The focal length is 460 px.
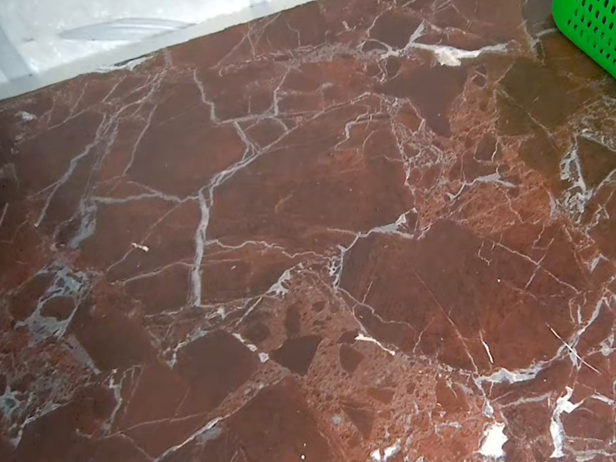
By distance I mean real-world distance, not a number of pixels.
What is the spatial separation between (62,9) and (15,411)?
0.286m

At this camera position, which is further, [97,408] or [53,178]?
[53,178]

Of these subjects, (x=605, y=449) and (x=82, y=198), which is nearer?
(x=605, y=449)

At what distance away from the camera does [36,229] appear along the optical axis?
0.352m

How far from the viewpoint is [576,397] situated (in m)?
0.256

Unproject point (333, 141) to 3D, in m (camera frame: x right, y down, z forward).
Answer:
(0.022, -0.061, 0.366)

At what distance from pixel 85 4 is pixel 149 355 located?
27.6 centimetres

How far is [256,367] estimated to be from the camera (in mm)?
289

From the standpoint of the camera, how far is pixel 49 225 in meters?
0.352

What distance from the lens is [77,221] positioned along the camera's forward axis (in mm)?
353

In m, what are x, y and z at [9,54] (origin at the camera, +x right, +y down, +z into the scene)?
(-0.227, -0.124, 0.432)

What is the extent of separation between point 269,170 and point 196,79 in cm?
10.2

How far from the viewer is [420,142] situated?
35.8 cm

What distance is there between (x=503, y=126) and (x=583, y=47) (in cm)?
10.7

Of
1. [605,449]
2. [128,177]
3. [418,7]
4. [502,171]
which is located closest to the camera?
[605,449]

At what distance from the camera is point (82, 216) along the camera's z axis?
354mm

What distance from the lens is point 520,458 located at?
9.61 inches

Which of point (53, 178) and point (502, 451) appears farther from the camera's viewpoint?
point (53, 178)

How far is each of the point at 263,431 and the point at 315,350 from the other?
5.4cm

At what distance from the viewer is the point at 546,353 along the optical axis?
27.1 cm

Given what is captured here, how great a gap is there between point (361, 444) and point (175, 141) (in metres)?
0.247

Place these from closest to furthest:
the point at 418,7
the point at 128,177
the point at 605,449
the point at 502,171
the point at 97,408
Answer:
the point at 605,449, the point at 97,408, the point at 502,171, the point at 128,177, the point at 418,7

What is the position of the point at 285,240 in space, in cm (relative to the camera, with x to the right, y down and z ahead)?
(-1.3, 0.8, 32.9)
